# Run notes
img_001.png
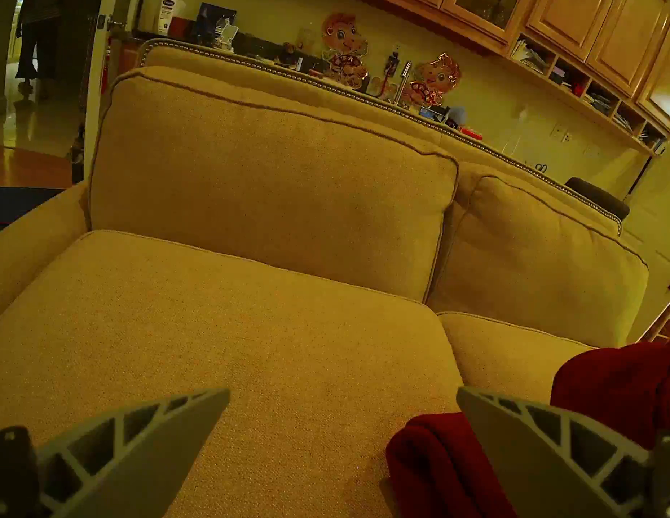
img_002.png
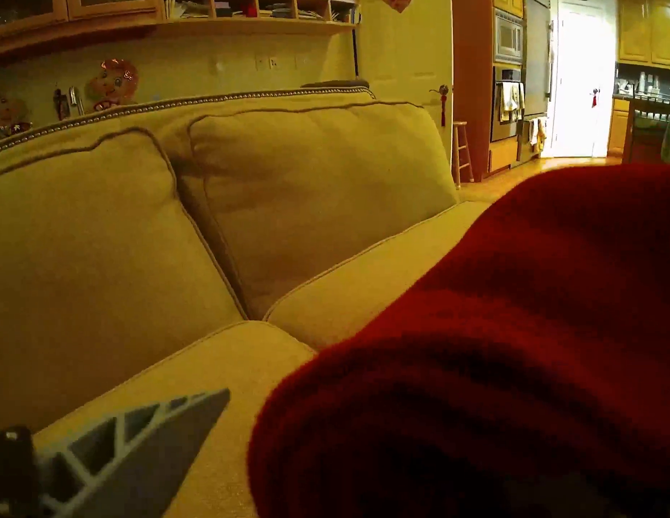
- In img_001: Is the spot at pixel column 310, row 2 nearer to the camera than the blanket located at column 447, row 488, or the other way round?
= blanket located at column 447, row 488
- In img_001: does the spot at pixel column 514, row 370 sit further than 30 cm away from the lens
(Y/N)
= Y
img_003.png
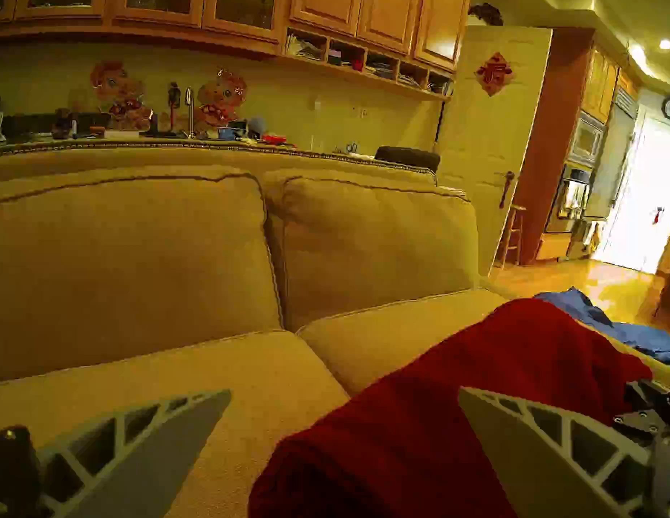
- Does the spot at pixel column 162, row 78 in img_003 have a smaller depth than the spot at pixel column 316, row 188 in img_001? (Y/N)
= N
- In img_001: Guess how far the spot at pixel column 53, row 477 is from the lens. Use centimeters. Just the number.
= 5.5
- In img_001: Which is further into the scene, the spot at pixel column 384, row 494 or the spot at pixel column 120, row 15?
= spot at pixel column 120, row 15
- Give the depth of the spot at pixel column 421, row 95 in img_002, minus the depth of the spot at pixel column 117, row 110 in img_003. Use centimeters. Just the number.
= 86.8
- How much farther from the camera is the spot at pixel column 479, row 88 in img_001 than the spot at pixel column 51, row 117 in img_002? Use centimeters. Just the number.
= 57.0
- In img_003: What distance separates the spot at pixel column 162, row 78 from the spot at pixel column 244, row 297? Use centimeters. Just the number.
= 179.3
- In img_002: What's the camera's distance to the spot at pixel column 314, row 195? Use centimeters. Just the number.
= 55.7
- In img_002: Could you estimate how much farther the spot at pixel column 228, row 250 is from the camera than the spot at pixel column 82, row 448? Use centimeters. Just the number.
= 44.3
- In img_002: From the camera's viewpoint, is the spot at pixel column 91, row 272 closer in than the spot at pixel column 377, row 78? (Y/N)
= Y
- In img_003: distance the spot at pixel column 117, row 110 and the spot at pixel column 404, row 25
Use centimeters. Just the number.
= 174.9
